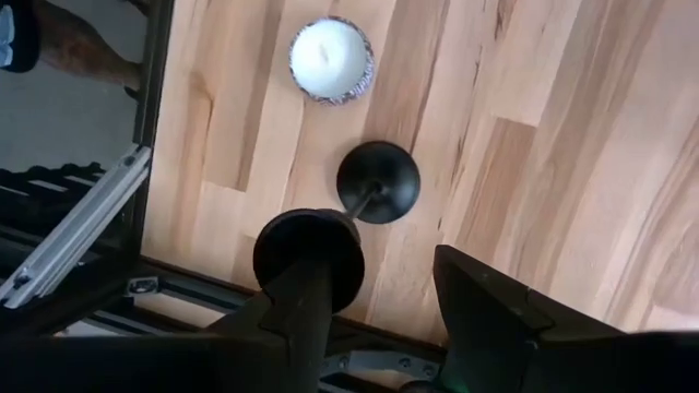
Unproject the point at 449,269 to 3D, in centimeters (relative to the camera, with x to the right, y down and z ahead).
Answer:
(2.4, 1.9, 9.2)

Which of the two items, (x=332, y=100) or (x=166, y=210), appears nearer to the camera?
(x=332, y=100)

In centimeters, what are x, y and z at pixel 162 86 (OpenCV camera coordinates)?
(-17.1, -9.7, 30.9)

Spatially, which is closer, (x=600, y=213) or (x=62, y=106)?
(x=600, y=213)

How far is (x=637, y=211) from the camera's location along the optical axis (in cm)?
27.6

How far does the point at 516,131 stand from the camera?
278 mm

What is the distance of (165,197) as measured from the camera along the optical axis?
1.073 ft

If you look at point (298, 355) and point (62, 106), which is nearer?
point (298, 355)

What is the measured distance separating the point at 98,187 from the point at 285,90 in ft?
0.594

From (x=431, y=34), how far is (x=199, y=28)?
0.635 feet

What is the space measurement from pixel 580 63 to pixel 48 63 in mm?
460

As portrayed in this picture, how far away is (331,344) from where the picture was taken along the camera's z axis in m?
0.284

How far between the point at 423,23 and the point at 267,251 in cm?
24.1

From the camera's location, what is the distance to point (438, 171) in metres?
0.291

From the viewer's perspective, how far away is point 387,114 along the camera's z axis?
0.947 ft

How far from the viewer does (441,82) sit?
0.279 metres

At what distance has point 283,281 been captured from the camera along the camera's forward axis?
7.7 cm

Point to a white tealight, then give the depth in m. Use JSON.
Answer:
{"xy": [332, 58], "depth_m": 0.257}
